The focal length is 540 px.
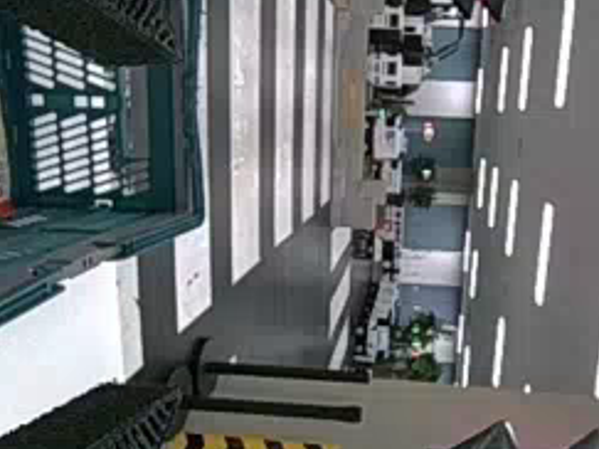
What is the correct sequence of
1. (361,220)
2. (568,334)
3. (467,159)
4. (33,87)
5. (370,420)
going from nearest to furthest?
(33,87) → (370,420) → (568,334) → (361,220) → (467,159)

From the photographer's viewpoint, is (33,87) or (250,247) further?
(250,247)

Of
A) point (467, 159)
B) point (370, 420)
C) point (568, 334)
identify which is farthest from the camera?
point (467, 159)

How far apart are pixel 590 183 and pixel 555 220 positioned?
45.84 inches

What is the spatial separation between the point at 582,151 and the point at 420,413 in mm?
3469

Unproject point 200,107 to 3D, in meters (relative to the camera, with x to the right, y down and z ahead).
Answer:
(-0.470, -0.577, 2.734)

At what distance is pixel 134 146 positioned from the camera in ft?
1.566

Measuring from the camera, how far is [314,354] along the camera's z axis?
6181mm

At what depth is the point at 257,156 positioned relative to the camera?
3.664 metres

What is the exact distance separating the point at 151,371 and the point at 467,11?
5410 millimetres

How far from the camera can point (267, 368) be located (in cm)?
285.8

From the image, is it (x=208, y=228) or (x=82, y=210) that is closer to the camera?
(x=82, y=210)

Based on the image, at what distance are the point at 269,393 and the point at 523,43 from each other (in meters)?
7.358

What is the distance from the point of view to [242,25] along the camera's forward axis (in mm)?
3228

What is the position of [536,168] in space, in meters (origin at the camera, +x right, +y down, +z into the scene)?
(3.252, -0.766, 6.958)

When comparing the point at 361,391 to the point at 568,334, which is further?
the point at 568,334

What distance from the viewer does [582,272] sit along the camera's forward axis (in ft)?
15.493

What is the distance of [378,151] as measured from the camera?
917.7 centimetres

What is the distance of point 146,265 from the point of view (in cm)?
232.0

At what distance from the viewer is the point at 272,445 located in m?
2.497

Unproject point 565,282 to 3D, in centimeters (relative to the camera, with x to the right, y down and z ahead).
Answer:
(278.2, 61.1, 524.3)

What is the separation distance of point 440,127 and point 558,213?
6.189 m

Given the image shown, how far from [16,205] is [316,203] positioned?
5356 millimetres
